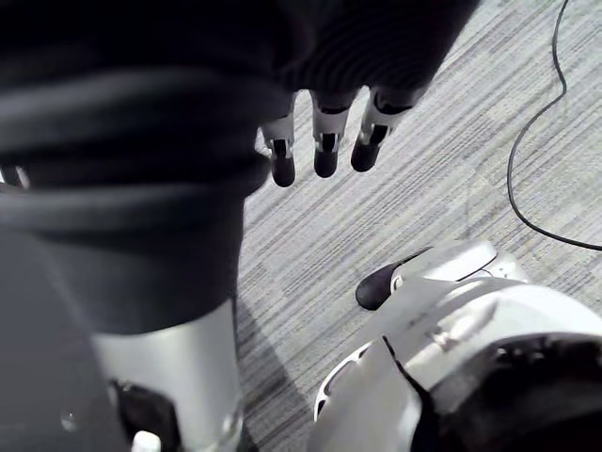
- If I'm looking through this camera, how far away is the spot at (355, 262)? Answer in inches. Just the number.
= 24.6
- If I'm looking through this camera, how far away is the spot at (572, 182)? Answer in inches. Just the number.
= 20.6
- If I'm looking through this camera, how far away is the spot at (364, 125)? Answer in inches. Just the number.
= 5.7
- If I'm looking through this camera, how far away is the spot at (401, 105)? Answer in inches. Just the number.
= 4.3
- If I'm looking through this camera, how far away is the spot at (324, 215)? Answer in inches. Just the number.
= 26.1
- If I'm looking through this camera, how far away is the spot at (505, 422)? Answer in inches. Just the number.
= 3.5
- Let me know the depth of the spot at (325, 157). Answer in inches. Just the number.
= 6.9
- What's the spatial distance between the spot at (324, 215) and the spot at (325, 157)? Answer in inches. Just the number.
= 19.4
